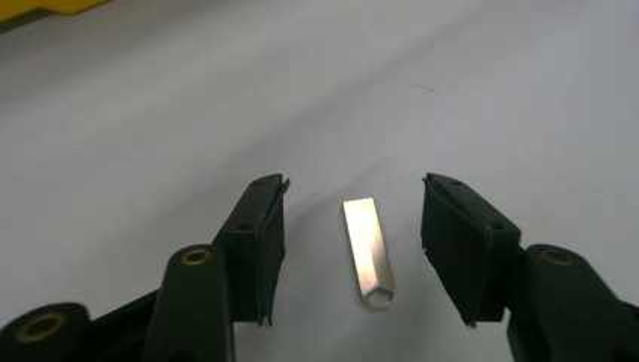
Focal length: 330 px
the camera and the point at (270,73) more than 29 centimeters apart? no
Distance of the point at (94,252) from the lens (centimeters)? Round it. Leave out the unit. 11
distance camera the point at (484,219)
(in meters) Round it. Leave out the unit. 0.07
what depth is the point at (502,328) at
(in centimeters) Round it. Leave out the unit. 11
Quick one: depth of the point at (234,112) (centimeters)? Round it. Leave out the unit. 14
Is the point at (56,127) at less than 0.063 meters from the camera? no
